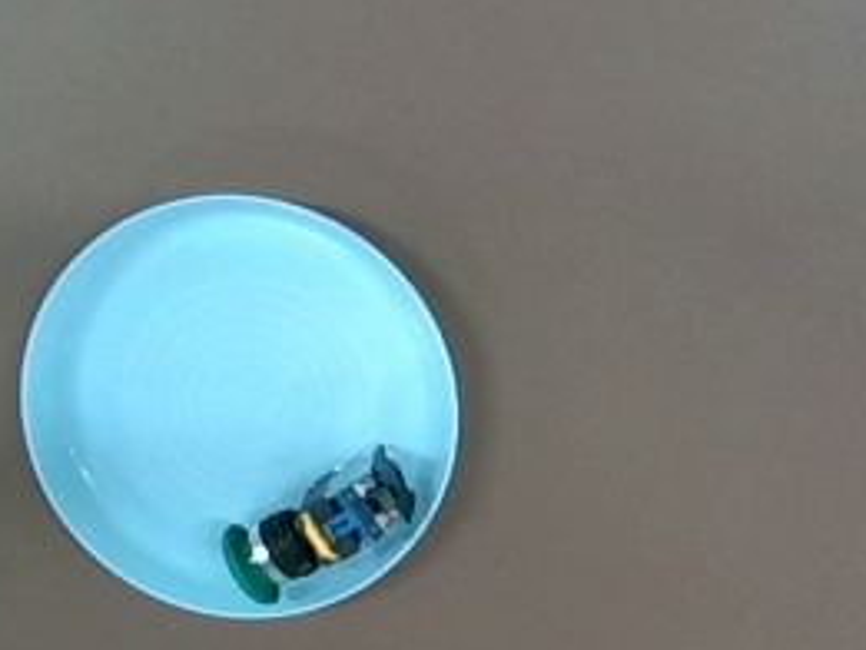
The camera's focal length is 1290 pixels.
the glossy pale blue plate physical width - 185 mm
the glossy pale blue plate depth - 560 mm
